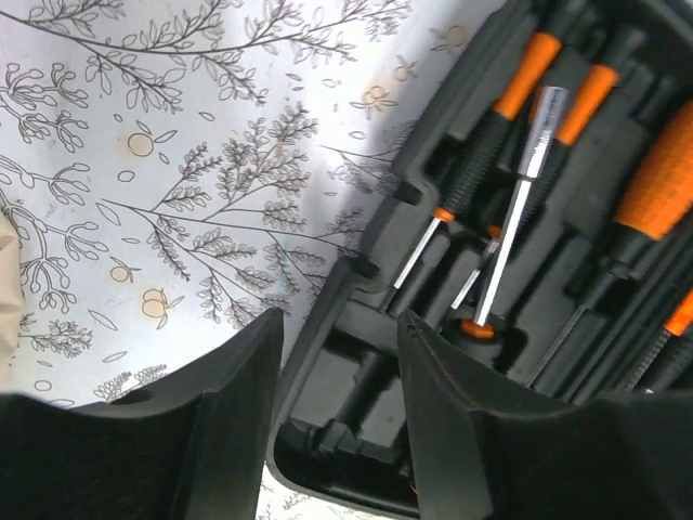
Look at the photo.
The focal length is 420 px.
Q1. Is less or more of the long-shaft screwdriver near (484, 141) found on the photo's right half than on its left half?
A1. more

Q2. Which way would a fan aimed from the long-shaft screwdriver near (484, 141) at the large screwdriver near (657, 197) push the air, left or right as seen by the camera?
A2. right

